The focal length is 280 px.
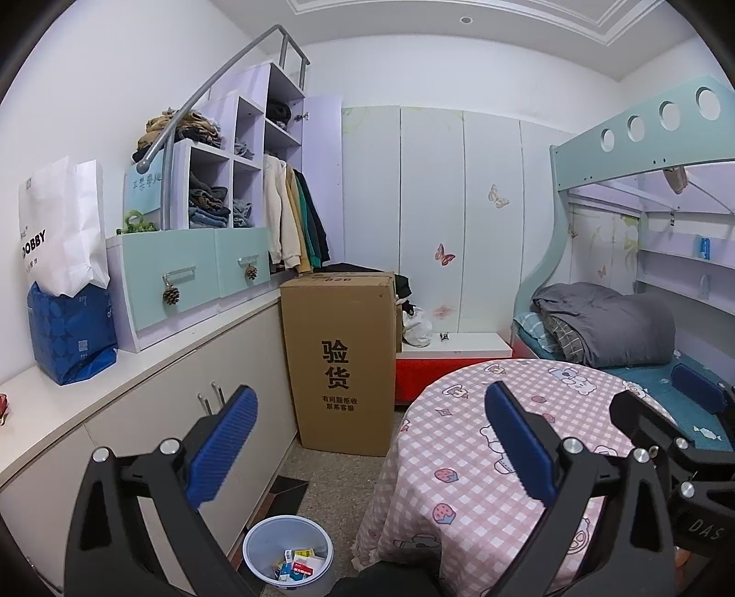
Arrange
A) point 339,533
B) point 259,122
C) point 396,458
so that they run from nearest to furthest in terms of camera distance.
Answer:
point 396,458
point 339,533
point 259,122

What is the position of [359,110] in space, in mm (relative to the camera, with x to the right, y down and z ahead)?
(-66, -1255, 1496)

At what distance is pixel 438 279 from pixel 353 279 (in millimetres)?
748

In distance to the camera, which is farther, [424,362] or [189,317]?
[424,362]

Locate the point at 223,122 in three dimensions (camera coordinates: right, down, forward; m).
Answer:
(-0.575, -0.724, 0.828)

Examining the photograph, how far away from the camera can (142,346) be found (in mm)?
544

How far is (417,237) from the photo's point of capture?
1665 millimetres

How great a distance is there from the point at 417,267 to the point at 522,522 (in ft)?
5.16

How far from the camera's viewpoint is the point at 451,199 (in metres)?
1.58

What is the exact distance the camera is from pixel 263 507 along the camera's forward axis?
2.879 ft

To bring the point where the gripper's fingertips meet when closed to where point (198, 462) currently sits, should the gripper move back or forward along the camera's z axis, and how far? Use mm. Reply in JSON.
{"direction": "back", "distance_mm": 68}

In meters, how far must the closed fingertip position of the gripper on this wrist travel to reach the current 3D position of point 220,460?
0.08

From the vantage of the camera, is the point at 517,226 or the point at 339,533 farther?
the point at 517,226

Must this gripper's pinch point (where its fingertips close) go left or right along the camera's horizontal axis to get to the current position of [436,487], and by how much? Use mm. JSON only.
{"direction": "right", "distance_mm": 84}

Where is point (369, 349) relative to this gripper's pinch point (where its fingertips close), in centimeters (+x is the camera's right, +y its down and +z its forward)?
(-0.1, 13.3, 97.0)

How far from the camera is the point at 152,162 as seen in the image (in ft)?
2.09

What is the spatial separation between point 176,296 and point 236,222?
0.48 metres

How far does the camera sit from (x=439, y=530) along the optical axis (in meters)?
0.24

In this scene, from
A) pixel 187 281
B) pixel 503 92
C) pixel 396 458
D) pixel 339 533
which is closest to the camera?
pixel 396 458

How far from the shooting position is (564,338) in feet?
3.69

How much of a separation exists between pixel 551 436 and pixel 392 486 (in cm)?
40.0

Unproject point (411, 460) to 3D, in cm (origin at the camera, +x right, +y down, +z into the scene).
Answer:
(5.8, 21.5, 35.2)

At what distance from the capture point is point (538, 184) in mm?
1465

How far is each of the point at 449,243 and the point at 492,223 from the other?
309mm

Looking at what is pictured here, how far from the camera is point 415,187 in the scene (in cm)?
158.8

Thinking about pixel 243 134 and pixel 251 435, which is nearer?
pixel 251 435

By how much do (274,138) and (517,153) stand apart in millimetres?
1477
